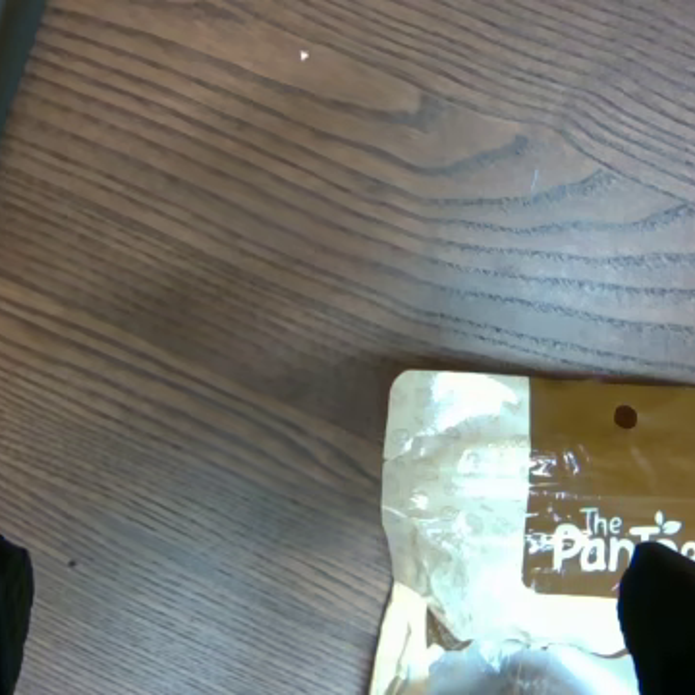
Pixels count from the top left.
Along the approach axis only, how far from the fingertips to the brown snack bag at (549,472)? A rough figure will do.
=> 82 millimeters
how much do we shift the wrist sideways to center the fingers on the brown snack bag
A rough figure will do.
=> right: 71 millimeters
